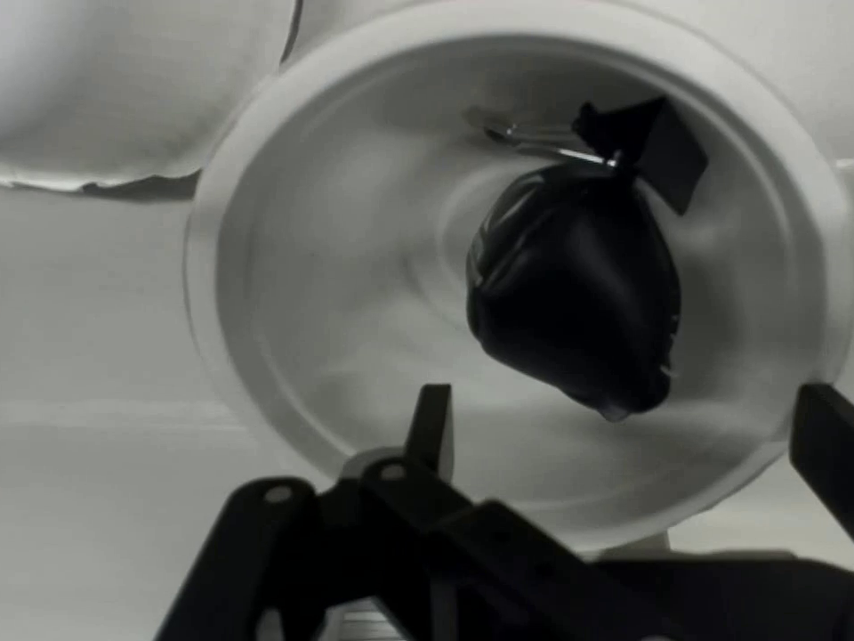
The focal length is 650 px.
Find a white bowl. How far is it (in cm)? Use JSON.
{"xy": [350, 185], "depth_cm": 17.6}
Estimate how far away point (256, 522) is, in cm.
10.0
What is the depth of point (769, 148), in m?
0.140
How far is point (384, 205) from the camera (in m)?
0.185
